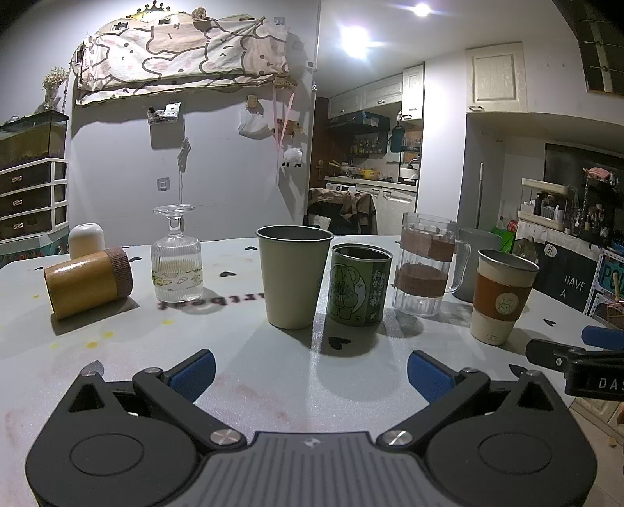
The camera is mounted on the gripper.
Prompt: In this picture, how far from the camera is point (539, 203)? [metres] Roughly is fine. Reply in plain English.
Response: Its depth is about 1.2m.

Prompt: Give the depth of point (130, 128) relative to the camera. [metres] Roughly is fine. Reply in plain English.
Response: Maybe 0.9m.

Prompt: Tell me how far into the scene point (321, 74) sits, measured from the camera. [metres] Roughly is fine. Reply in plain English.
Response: Depth: 2.3m.

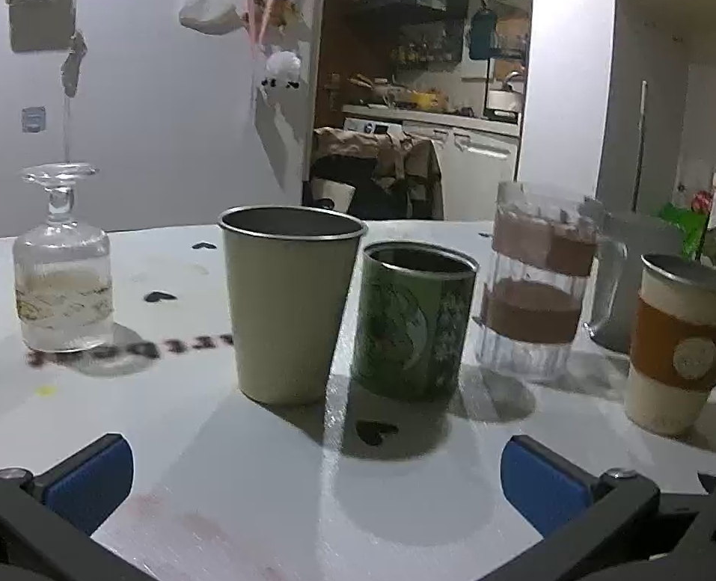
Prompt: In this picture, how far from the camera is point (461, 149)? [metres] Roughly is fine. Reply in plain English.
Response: Its depth is about 2.4m.

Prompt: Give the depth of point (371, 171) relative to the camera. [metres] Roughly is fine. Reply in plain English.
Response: Maybe 1.5m.

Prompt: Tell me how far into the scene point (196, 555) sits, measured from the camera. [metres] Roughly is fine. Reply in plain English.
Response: Depth: 0.2m.

